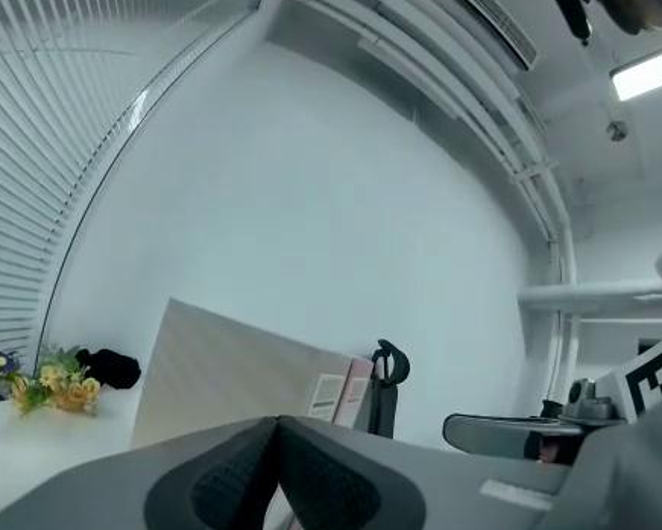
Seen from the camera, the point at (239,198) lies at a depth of 33 in.
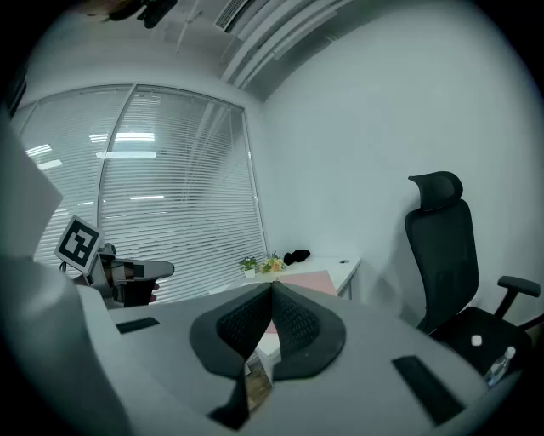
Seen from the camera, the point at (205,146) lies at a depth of 34 in.
